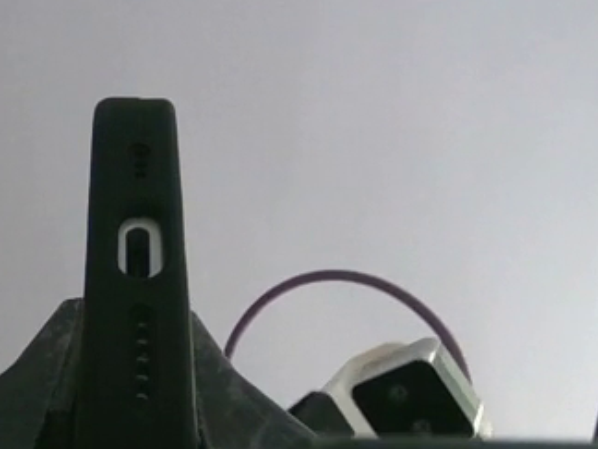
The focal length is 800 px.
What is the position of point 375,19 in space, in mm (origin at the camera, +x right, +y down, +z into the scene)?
(74, -211, 850)

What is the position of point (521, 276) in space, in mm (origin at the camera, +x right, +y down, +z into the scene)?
(244, 58, 969)

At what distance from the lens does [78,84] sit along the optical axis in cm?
76.8

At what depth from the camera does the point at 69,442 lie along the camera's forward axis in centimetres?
8.4

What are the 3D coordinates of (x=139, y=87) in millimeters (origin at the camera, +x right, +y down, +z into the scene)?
(-161, -138, 788)

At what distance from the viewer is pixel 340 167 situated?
0.87 metres

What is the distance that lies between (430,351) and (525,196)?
2.050 feet

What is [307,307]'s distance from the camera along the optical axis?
89.8 cm

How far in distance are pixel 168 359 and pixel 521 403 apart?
976mm

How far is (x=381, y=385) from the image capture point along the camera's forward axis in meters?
0.36

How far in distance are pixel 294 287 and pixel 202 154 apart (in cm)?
18.0

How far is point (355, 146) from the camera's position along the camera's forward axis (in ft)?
2.87

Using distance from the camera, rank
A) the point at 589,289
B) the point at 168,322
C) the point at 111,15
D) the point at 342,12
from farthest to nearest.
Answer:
the point at 589,289 → the point at 342,12 → the point at 111,15 → the point at 168,322

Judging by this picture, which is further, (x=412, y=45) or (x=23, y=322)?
(x=412, y=45)

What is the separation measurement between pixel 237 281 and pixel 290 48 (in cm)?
25.1

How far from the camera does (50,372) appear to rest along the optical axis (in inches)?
3.87

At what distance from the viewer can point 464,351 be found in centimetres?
96.9

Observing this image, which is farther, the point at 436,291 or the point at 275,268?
the point at 436,291

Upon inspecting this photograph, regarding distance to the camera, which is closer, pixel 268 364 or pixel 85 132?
pixel 85 132

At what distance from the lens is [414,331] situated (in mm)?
944

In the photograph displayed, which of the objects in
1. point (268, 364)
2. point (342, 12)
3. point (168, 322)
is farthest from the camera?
point (268, 364)

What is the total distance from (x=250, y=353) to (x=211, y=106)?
10.89 inches

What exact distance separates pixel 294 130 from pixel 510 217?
0.889 feet
